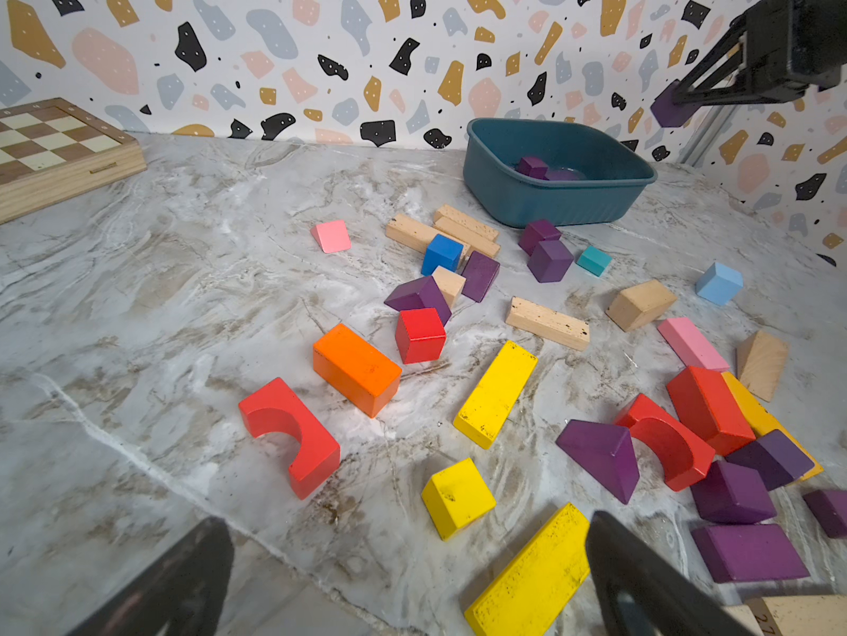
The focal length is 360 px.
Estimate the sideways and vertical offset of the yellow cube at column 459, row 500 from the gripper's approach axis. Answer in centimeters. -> right: 2.7 and down: 7.5
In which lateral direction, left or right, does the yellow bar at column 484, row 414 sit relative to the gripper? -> right
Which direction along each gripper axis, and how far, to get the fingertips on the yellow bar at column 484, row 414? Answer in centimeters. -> right: 5.1, down: 7.1 and forward: 13.0
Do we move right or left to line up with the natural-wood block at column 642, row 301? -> right
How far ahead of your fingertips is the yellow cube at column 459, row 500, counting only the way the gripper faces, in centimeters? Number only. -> 7.0
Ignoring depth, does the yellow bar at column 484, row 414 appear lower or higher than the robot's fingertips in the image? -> higher
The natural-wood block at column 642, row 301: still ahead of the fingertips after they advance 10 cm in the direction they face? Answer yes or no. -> yes
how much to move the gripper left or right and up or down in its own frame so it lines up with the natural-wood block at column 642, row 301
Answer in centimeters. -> right: 22.3 and down: 4.4
